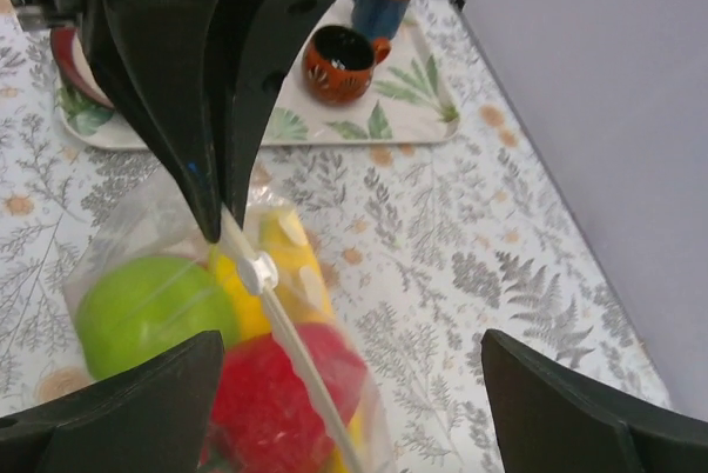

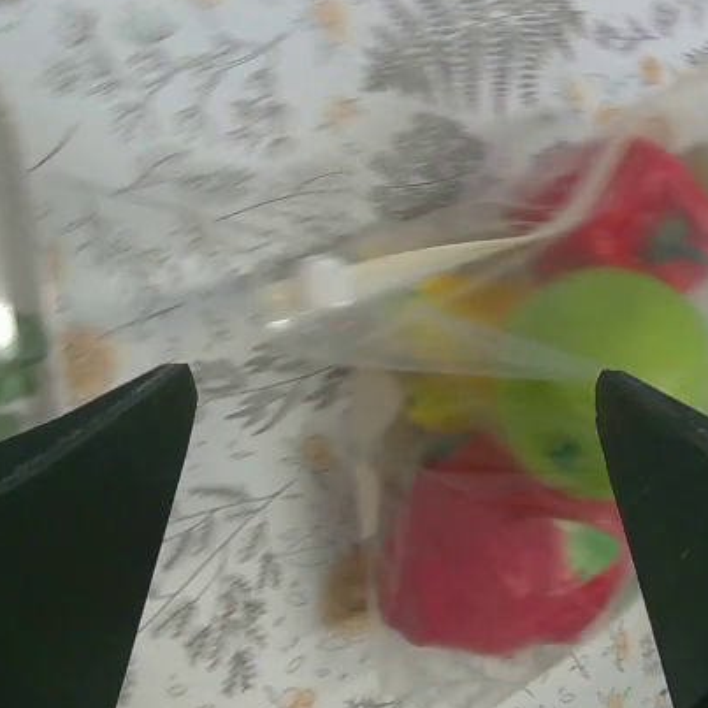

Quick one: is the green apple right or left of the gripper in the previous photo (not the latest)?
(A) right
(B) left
B
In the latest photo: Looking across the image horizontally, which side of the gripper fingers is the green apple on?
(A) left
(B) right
B
